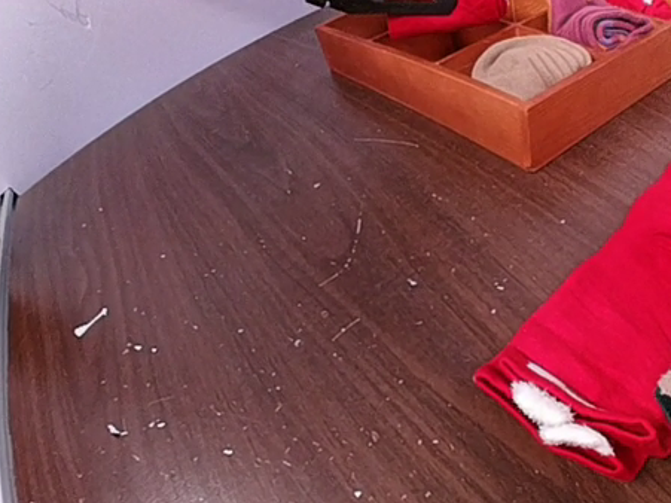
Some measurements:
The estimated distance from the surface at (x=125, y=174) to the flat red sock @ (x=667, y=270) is 18.7 inches.
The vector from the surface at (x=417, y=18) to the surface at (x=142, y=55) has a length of 16.4 inches.
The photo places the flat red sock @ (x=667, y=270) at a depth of 8.1 inches.
